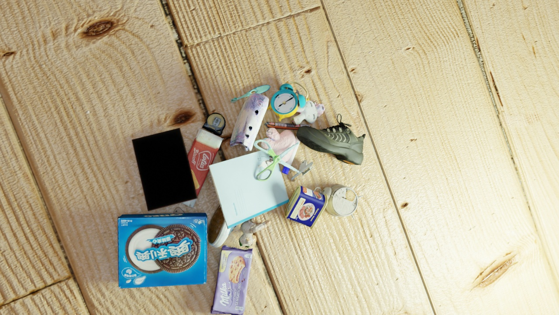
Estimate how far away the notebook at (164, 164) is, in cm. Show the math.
Edge pixels: (155, 134), (173, 205)
Physical size across the line of sight ~ 20.7 cm
Size in pixels = sqrt((173 - 155)**2 + (205 - 134)**2) = 73 px
Focal length ~ 400 px
Depth = focal length * physical size / size in pixels = 400 * 20.7 / 73 = 113.4 cm
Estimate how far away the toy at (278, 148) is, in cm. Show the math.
Edge pixels: (263, 139), (296, 151)
Physical size across the line of sight ~ 10.6 cm
Size in pixels = sqrt((296 - 263)**2 + (151 - 139)**2) = 35 px
Depth = focal length * physical size / size in pixels = 400 * 10.6 / 35 = 121.1 cm
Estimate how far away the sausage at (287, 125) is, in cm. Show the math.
Edge pixels: (265, 122), (309, 126)
Physical size across the line of sight ~ 13.9 cm
Size in pixels = sqrt((309 - 265)**2 + (126 - 122)**2) = 44 px
Depth = focal length * physical size / size in pixels = 400 * 13.9 / 44 = 126.4 cm
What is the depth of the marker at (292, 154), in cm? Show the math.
Edge pixels: (296, 138), (282, 173)
Physical size across the line of sight ~ 11.8 cm
Size in pixels = sqrt((296 - 282)**2 + (173 - 138)**2) = 38 px
Depth = focal length * physical size / size in pixels = 400 * 11.8 / 38 = 124.2 cm
